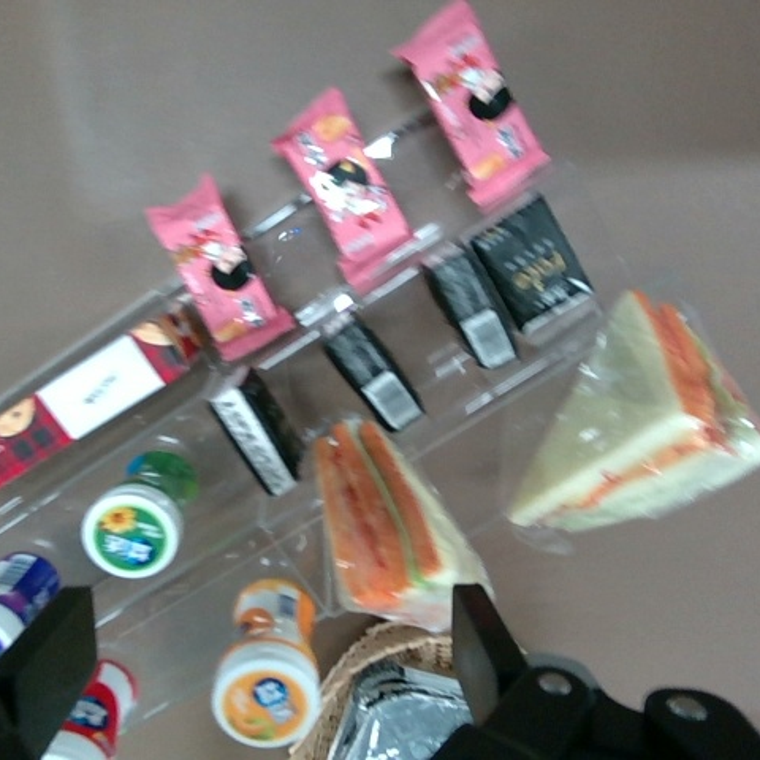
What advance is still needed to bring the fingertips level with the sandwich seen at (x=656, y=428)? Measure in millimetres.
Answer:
119 millimetres
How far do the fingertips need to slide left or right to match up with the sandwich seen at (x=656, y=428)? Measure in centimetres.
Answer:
right 16.0 centimetres
